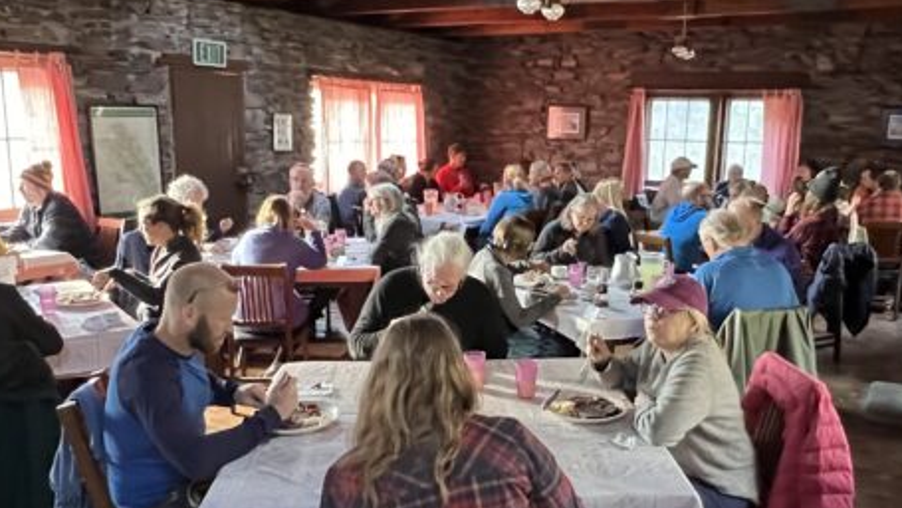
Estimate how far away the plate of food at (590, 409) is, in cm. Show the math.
Edge pixels: (544, 403), (626, 412)
Physical span ≈ 24.0 cm
Span in the image = √((626 - 544)² + (412 - 403)²) = 82 px
Focal length ≈ 820 px
Depth = focal length × physical span / span in the image = 820 × 24.0 / 82 = 240.0 cm
